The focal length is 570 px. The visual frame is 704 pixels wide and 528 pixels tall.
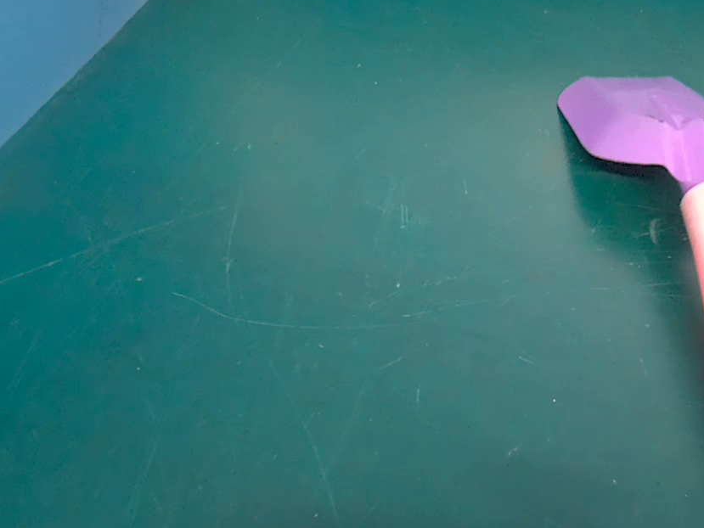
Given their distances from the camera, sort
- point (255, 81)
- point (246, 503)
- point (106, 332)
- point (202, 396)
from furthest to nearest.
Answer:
point (255, 81) > point (106, 332) > point (202, 396) > point (246, 503)

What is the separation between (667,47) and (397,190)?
6.75 inches

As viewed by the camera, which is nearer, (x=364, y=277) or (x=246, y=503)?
(x=246, y=503)

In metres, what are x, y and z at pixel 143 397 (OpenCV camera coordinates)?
(-0.061, 0.041, 0.198)

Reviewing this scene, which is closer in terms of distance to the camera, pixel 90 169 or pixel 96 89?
pixel 90 169

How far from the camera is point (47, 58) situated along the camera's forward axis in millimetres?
360

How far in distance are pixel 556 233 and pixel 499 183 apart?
3.4 cm

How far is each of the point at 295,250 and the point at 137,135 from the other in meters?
0.101

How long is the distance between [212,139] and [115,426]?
0.126 metres

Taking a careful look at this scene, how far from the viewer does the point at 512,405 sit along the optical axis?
0.557ft

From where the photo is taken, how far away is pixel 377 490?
163 millimetres

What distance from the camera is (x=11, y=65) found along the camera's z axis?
1.134 feet

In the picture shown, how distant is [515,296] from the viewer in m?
0.195

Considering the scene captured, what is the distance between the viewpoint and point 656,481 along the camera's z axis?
5.70 inches

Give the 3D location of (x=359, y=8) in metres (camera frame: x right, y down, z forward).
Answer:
(0.009, -0.125, 0.334)

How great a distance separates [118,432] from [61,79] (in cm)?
22.9

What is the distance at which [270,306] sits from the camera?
212 millimetres

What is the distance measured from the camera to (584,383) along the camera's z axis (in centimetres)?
16.8

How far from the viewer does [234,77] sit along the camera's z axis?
0.304m

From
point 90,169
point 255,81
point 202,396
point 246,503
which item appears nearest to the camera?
point 246,503

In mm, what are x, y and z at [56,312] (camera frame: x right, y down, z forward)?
(-95, 18, 226)

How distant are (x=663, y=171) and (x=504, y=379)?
0.119 m
